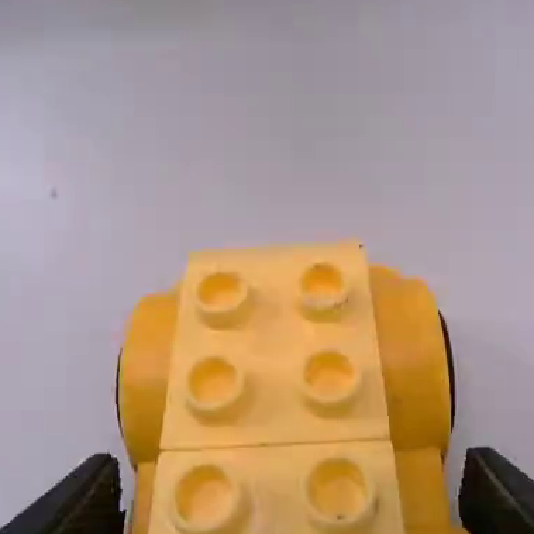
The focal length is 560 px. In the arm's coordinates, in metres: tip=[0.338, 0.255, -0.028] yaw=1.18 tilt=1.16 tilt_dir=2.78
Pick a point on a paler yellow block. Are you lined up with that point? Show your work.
Paler yellow block: at (274, 529)
Spot straight below the gripper: (297, 483)
Error right in the picture ~ -0.001 m
Error up in the picture ~ -0.013 m
Picture right, in the arm's axes = (cos(yaw), sin(yaw)) = (cos(1.18), sin(1.18)) = (0.381, 0.925)
Picture up, in the arm's axes = (-sin(yaw), cos(yaw)) = (-0.925, 0.381)
Move = error right * picture right + error up * picture up = -0.001 * (0.381, 0.925) + (-0.013) * (-0.925, 0.381) = (0.012, -0.006) m
New position = tip + move = (0.338, 0.255) + (0.012, -0.006) = (0.350, 0.249) m
Length of the move = sqrt(0.012**2 + (-0.006)**2) = 0.013 m
Lined up (within 0.02 m)? 0.013 < 0.02, so yes
